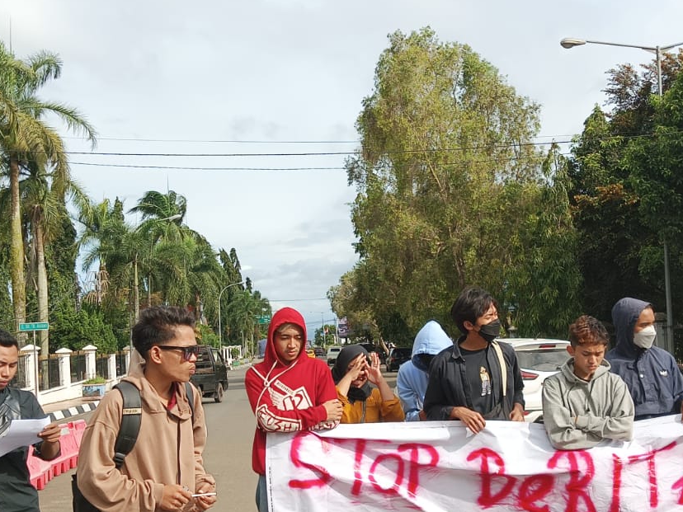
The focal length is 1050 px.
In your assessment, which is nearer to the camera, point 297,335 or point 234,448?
point 297,335

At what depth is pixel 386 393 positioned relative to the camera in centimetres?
654

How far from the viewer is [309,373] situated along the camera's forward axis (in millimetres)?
5700

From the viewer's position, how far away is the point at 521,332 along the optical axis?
137 feet

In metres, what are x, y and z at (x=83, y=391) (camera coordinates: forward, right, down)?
(40.00, -9.79, 5.15)

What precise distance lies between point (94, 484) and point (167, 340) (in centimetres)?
63

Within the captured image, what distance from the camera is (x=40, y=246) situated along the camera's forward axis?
4167 centimetres

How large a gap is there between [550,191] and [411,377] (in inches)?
1225

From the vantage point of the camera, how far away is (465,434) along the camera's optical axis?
19.3 ft

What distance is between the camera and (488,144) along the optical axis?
37882 mm

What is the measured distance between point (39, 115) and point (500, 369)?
33.7 m

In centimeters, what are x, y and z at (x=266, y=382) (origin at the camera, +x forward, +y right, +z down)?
(569, -41, 69)

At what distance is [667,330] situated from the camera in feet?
104

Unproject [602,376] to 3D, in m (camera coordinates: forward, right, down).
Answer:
(5.67, 1.42, 0.66)

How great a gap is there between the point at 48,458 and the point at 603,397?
2.94 m

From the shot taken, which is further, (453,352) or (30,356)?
(30,356)

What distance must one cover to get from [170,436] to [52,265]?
64.1 m

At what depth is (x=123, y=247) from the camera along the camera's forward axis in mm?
58528

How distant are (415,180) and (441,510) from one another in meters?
33.0

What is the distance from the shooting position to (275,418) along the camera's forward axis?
18.7 ft

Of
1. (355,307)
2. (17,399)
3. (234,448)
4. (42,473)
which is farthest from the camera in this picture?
(355,307)

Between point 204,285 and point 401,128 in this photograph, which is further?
point 204,285

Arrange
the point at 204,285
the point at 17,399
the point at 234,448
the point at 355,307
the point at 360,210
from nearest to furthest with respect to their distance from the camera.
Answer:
1. the point at 17,399
2. the point at 234,448
3. the point at 360,210
4. the point at 355,307
5. the point at 204,285
